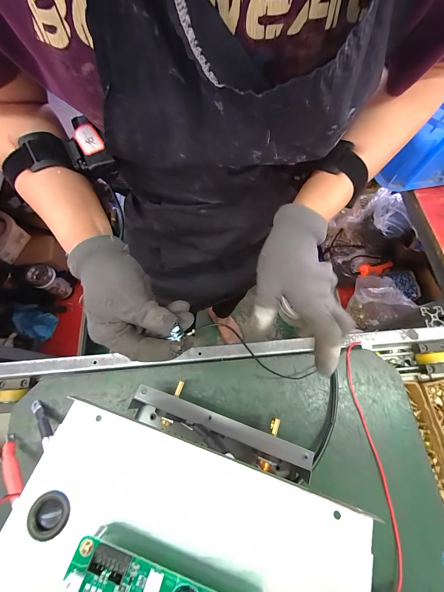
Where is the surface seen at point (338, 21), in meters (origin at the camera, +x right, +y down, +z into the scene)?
(0.069, -0.162, 0.146)

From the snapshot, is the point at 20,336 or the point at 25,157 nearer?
the point at 25,157

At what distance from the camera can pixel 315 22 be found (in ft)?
0.476

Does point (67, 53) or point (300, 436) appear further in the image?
point (300, 436)

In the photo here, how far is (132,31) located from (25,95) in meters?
0.202

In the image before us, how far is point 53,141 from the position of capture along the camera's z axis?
0.256 meters

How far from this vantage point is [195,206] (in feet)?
1.101

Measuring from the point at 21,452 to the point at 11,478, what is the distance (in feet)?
0.134

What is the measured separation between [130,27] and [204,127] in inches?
2.68

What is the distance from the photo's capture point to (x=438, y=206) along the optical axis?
53.1cm

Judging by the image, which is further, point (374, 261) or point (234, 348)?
point (374, 261)

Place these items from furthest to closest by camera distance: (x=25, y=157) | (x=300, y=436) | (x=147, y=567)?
(x=300, y=436) → (x=25, y=157) → (x=147, y=567)

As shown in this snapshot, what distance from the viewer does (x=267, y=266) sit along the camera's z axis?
0.243m

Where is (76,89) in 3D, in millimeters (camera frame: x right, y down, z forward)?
(-109, -154, 184)

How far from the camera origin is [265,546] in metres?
0.165

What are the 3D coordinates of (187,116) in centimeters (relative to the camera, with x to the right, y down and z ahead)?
(-2.6, -13.4, 18.5)

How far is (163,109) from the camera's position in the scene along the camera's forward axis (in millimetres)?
182

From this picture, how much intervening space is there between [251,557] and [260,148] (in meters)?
0.301

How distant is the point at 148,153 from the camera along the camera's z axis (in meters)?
0.217

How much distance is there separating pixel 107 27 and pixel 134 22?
1.5 centimetres

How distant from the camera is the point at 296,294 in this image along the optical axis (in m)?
0.236

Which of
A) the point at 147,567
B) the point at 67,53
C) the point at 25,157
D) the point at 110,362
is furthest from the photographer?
the point at 110,362

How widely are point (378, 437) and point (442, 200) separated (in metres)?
0.526
